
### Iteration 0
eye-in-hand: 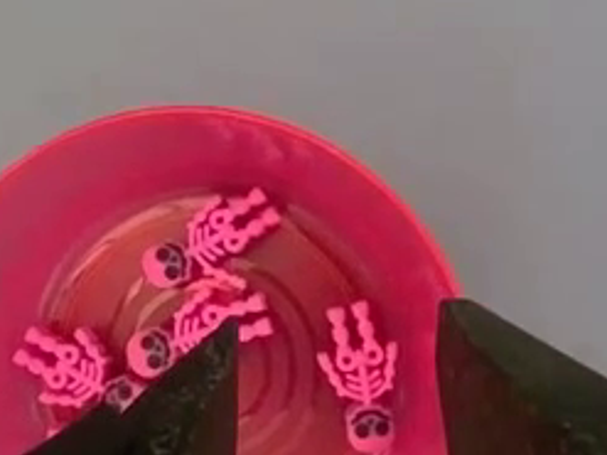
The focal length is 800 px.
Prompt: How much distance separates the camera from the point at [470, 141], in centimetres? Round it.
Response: Around 20 cm


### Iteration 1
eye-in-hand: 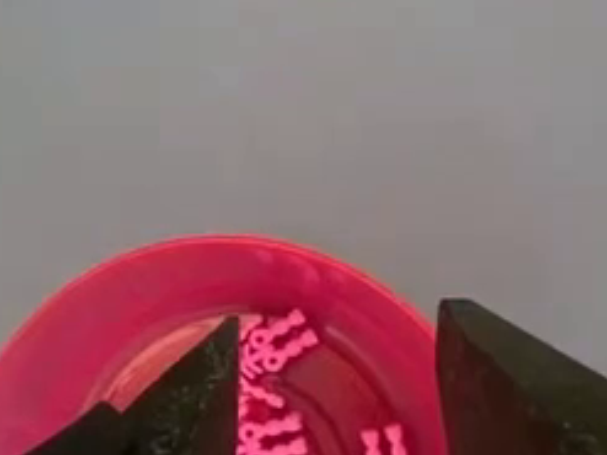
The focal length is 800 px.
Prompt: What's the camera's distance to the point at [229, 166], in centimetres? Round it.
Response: Around 22 cm


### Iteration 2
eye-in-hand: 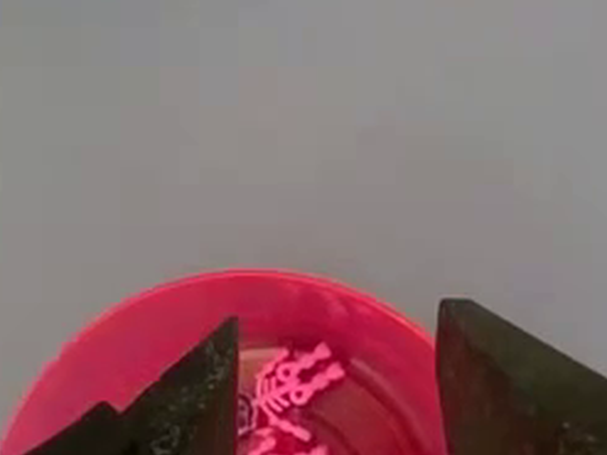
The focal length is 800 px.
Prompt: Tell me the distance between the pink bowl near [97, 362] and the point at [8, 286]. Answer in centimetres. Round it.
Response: Around 6 cm

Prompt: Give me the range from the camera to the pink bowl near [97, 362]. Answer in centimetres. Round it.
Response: Around 18 cm

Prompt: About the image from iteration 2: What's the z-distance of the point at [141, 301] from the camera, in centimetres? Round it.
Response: Around 17 cm

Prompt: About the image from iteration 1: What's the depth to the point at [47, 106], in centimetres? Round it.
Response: Around 22 cm


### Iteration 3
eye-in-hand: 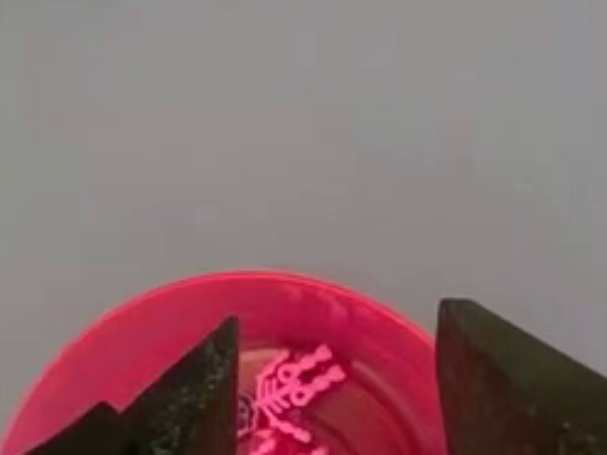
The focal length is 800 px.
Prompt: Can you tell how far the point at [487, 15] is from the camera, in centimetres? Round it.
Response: Around 23 cm

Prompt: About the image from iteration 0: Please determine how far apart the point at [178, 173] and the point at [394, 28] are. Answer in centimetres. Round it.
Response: Around 7 cm

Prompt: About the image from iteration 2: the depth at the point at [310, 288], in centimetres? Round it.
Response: Around 18 cm

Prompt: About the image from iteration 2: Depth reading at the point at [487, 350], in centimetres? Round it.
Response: Around 9 cm

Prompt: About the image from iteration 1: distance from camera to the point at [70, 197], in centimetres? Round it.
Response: Around 22 cm

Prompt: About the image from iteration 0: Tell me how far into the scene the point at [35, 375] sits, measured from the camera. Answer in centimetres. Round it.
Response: Around 19 cm

